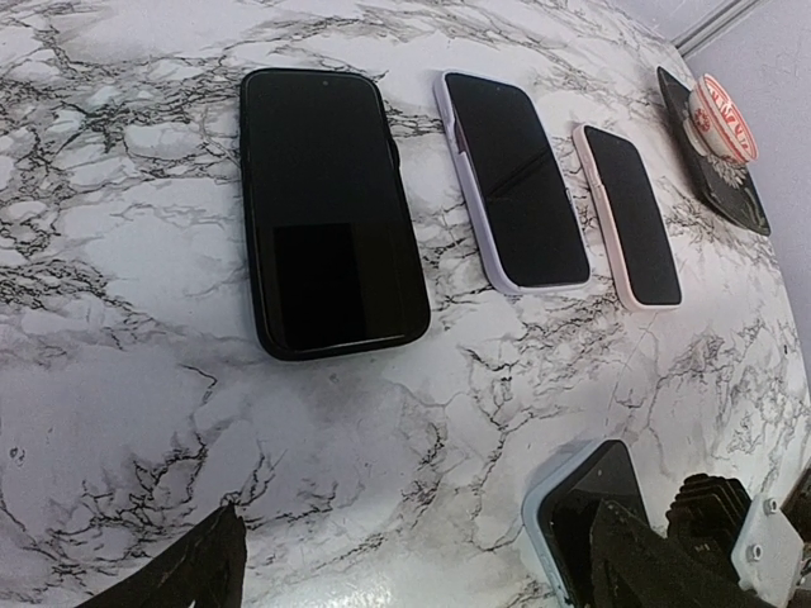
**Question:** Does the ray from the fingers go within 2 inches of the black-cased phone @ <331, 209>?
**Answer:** No.

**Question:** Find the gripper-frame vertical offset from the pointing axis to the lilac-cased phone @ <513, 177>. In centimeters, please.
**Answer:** It's 6 centimeters up.

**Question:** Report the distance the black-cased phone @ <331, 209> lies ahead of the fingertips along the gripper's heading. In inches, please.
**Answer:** About 5 inches.

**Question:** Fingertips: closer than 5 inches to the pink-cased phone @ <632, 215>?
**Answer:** No.

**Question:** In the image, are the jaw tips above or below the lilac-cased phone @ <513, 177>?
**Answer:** The jaw tips appear below the lilac-cased phone @ <513, 177> in the image.

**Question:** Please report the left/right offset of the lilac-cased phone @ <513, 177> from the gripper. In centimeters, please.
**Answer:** Estimate: 6 centimeters to the right.

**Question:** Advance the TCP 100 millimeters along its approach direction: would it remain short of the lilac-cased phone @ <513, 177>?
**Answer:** Yes.

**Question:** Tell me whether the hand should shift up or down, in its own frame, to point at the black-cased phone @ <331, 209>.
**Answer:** Go up.

